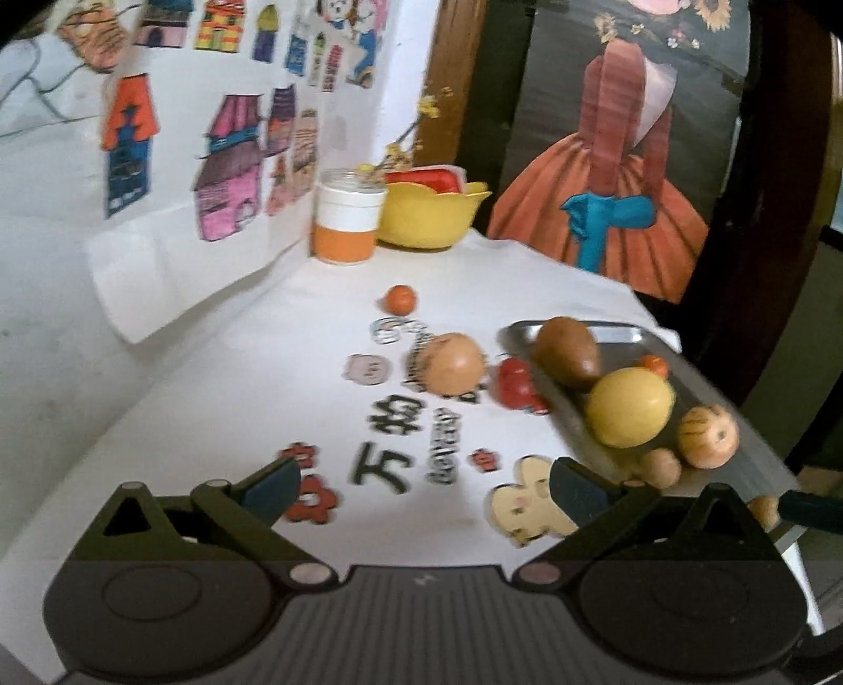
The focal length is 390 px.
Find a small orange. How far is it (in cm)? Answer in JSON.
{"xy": [399, 301], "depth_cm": 35.9}
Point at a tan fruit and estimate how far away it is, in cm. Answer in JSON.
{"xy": [709, 438], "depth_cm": 22.7}
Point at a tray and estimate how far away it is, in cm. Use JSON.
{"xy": [753, 472], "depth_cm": 24.2}
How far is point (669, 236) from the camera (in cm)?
84.5
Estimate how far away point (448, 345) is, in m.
0.266
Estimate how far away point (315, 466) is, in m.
0.202
